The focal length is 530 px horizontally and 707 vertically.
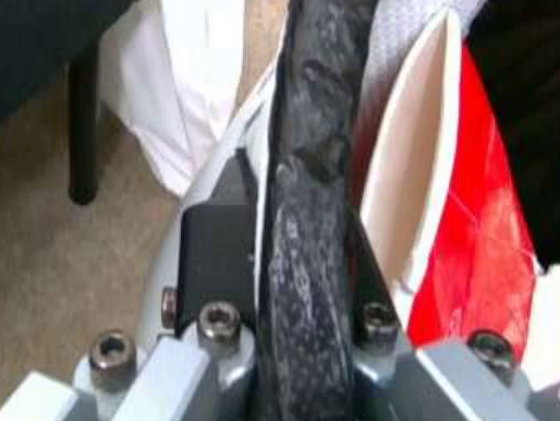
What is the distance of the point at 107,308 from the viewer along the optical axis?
17.84 inches

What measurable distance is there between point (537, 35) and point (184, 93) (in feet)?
0.814

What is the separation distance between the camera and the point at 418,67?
16.1 cm

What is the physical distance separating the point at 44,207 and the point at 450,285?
399mm

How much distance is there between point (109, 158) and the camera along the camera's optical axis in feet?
1.670

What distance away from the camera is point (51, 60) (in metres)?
0.292

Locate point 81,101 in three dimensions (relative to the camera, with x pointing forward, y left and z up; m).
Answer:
(0.393, 0.154, 0.063)

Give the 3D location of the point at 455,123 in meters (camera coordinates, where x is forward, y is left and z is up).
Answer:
(0.158, -0.049, 0.018)

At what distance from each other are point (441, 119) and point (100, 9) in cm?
22.9

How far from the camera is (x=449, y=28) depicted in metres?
0.161

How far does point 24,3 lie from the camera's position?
0.248 metres

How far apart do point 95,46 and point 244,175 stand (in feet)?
0.901

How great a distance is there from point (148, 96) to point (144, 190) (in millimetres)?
100

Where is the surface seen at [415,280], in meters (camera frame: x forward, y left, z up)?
(0.156, -0.037, -0.015)

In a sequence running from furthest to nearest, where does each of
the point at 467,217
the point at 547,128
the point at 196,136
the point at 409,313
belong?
the point at 196,136, the point at 547,128, the point at 467,217, the point at 409,313

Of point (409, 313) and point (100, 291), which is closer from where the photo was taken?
point (409, 313)

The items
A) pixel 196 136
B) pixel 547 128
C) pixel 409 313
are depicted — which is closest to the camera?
pixel 409 313

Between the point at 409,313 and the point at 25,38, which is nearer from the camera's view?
the point at 409,313

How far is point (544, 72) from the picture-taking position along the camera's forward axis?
0.241 metres

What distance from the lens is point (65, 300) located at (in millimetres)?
442

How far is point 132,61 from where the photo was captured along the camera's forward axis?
1.368 feet
